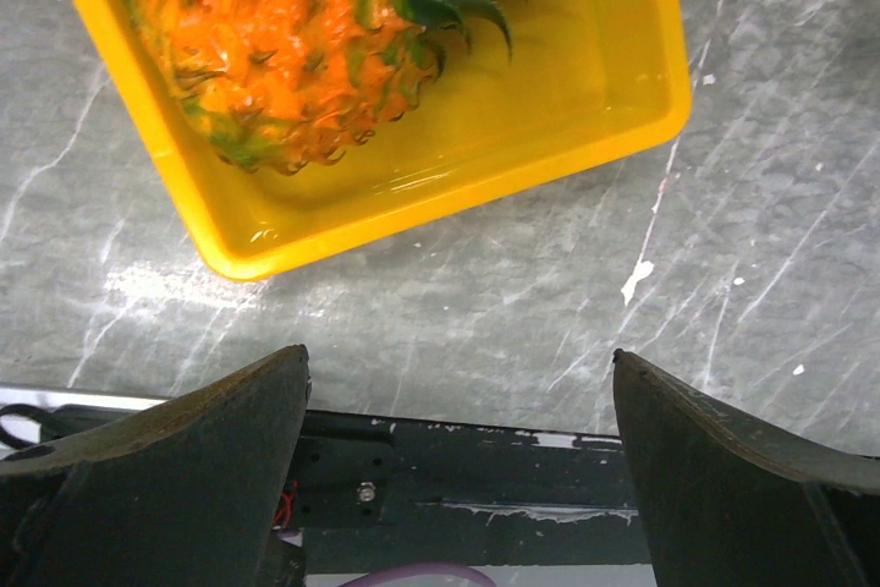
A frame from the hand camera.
**Forward distance along the tool axis, fingertips to the yellow tray located at (522, 121)? Measure in cm.**
19.3

**Does the yellow tray located at (522, 121) lie left or right of the jaws?**
right

